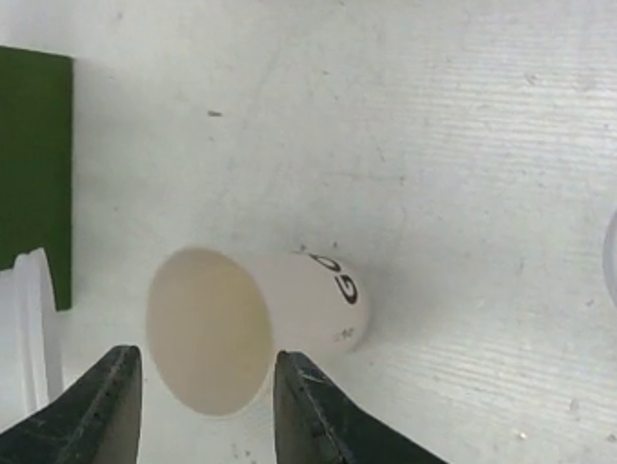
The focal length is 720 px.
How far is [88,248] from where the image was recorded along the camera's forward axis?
57.2 centimetres

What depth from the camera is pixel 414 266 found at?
0.41 metres

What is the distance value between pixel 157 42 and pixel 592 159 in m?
0.31

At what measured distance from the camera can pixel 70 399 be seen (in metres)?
0.10

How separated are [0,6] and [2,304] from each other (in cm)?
48.8

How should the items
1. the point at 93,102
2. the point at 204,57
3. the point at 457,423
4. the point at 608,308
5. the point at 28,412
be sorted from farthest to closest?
the point at 93,102, the point at 204,57, the point at 457,423, the point at 608,308, the point at 28,412

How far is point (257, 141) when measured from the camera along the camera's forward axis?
0.47 meters

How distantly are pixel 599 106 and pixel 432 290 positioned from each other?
122mm

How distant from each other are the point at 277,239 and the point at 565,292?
176 mm

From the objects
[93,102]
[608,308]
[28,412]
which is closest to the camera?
[28,412]

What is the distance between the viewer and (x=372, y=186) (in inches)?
16.52

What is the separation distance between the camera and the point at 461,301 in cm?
39.1

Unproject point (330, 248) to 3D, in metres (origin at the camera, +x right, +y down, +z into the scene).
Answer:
(0.012, 0.010, 0.438)

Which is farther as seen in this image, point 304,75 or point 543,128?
point 304,75

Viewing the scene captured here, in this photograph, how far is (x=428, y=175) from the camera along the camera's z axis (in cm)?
39.9

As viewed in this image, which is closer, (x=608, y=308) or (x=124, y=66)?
(x=608, y=308)

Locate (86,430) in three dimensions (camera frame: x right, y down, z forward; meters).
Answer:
(-0.030, 0.027, 0.093)

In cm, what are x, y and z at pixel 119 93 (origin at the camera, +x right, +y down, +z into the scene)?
(-14.4, -10.5, 53.9)

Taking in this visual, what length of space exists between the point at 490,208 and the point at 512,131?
39 millimetres

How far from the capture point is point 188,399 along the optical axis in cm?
35.9

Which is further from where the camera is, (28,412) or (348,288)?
(348,288)

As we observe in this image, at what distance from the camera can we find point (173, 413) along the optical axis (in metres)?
0.52

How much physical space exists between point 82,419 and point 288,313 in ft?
0.80
